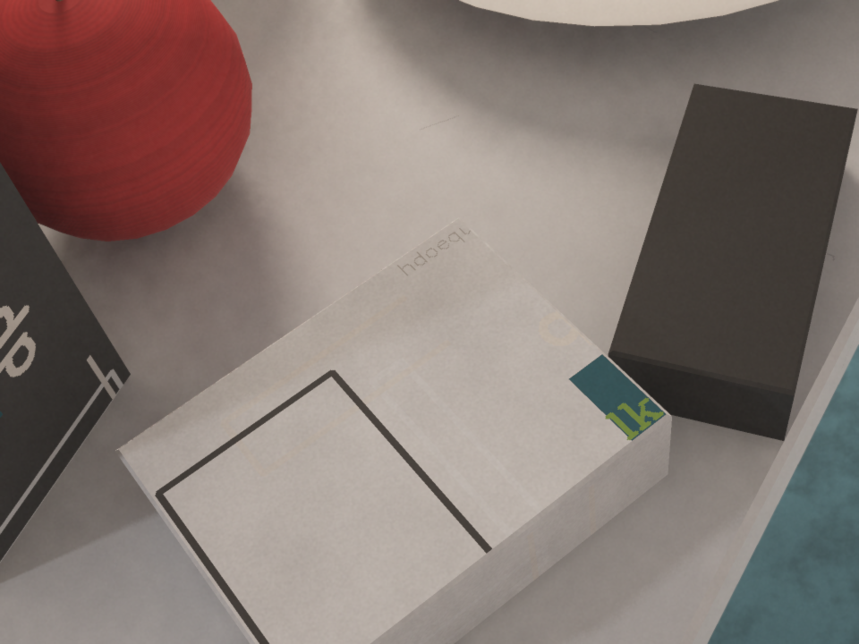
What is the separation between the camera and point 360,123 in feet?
1.11

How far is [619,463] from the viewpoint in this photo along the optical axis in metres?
0.24

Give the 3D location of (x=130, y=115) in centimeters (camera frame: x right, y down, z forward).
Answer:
(-6.7, -4.6, 27.6)

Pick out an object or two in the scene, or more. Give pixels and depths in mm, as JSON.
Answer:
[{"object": "box", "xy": [402, 455], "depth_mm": 247}]

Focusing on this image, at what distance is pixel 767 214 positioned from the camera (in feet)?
0.91

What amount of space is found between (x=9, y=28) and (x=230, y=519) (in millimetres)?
125

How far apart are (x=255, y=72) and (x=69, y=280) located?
0.367 ft

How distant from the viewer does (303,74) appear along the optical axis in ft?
1.15

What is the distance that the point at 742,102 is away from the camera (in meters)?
0.30

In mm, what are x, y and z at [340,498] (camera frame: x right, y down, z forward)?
(-18, 35, 244)

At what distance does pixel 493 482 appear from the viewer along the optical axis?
24.1 centimetres

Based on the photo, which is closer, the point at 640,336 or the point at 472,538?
the point at 472,538

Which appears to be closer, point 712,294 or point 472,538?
point 472,538

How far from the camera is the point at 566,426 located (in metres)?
0.25

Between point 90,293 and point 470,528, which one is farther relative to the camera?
point 90,293

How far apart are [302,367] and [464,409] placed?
1.45 inches

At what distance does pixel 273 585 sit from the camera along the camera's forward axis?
23.5 cm

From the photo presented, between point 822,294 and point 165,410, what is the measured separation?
0.16 metres
